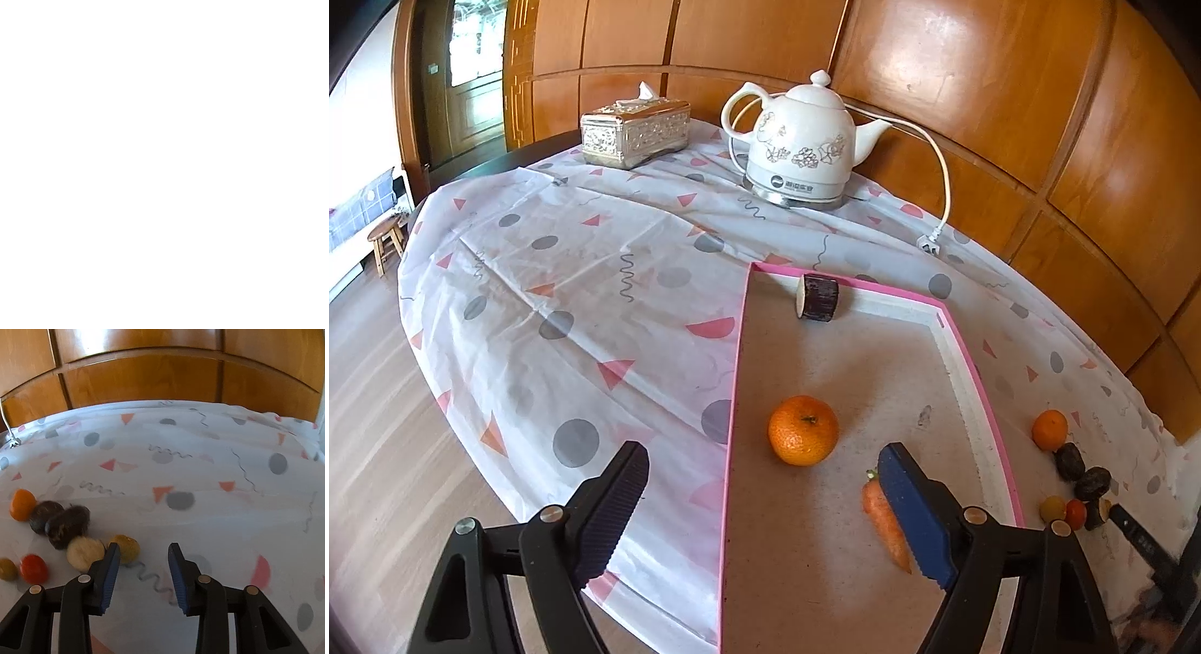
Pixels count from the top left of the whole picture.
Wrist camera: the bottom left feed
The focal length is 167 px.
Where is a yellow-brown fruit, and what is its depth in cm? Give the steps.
Pixel: (127, 548)
Edge pixels: (120, 534), (134, 561)
Size in pixels = √((134 − 120)² + (561 − 534)²) = 30 px
Physical size ≈ 2.5 cm
Depth = focal length × physical size ÷ size in pixels = 167 × 2.5 ÷ 30 = 13.9 cm
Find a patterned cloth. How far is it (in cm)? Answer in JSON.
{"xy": [201, 476], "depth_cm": 20.3}
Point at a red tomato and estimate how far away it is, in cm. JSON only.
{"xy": [34, 569], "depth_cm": 11.6}
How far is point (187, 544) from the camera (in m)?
0.15
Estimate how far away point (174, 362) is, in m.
0.27
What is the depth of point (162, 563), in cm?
13.8
